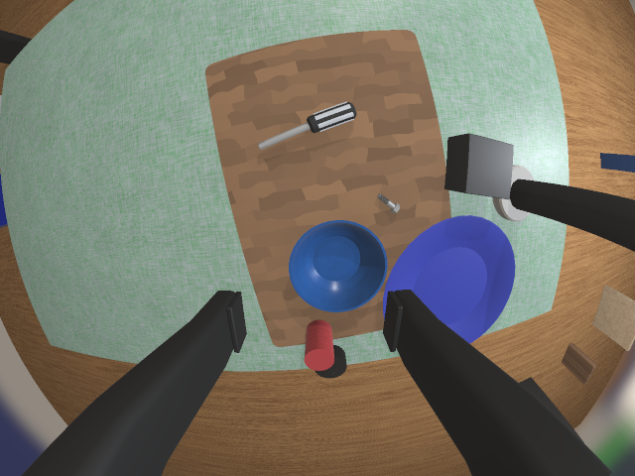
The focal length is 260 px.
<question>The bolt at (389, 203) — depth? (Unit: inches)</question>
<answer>13.0</answer>
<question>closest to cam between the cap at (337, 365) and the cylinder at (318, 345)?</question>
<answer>cylinder</answer>
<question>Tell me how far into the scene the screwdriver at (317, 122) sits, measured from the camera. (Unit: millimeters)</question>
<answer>291</answer>
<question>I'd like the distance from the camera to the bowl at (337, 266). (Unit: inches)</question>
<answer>14.1</answer>
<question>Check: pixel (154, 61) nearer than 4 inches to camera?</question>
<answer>no</answer>
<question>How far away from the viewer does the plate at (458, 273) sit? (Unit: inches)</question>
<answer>14.3</answer>
